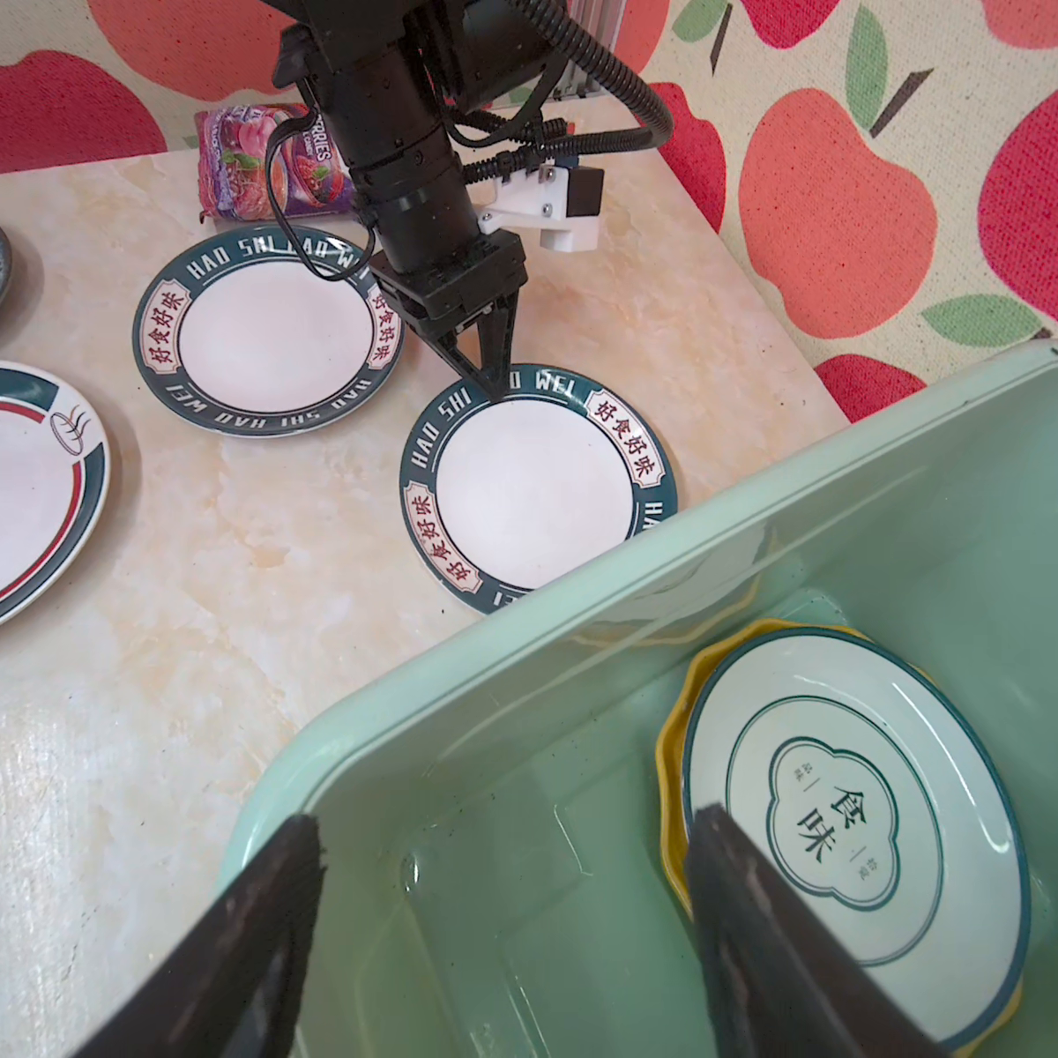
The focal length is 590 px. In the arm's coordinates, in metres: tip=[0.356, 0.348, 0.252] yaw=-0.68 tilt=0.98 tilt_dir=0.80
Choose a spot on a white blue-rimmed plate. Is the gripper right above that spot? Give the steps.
White blue-rimmed plate: at (843, 762)
Spot straight below the gripper: (434, 853)
Gap right in the picture ≈ 0.218 m
Gap up in the picture ≈ 0.040 m
Picture right, in the arm's axes = (cos(yaw), sin(yaw)) = (cos(-0.68), sin(-0.68)) = (0.778, -0.629)
Picture up, in the arm's axes = (-sin(yaw), cos(yaw)) = (0.629, 0.778)
Move = gap right · picture right + gap up · picture up = 0.218 · (0.778, -0.629) + 0.040 · (0.629, 0.778) = (0.195, -0.106) m
Target = tip + move = (0.356, 0.348) + (0.195, -0.106) = (0.551, 0.242) m
Distance to move = √(0.195² + (-0.106)²) = 0.222 m
Lined up (within 0.02 m)? 0.222 ≥ 0.02, so no
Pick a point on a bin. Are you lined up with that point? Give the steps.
Bin: at (1037, 526)
Spot straight below the gripper: (434, 853)
Gap right in the picture ≈ 0.265 m
Gap up in the picture ≈ 0.122 m
Picture right, in the arm's axes = (cos(yaw), sin(yaw)) = (cos(-0.68), sin(-0.68)) = (0.778, -0.629)
Picture up, in the arm's axes = (-sin(yaw), cos(yaw)) = (0.629, 0.778)
Move = gap right · picture right + gap up · picture up = 0.265 · (0.778, -0.629) + 0.122 · (0.629, 0.778) = (0.283, -0.072) m
Target = tip + move = (0.356, 0.348) + (0.283, -0.072) = (0.639, 0.276) m
Distance to move = √(0.283² + (-0.072)²) = 0.292 m
Lined up (within 0.02 m)? 0.292 ≥ 0.02, so no
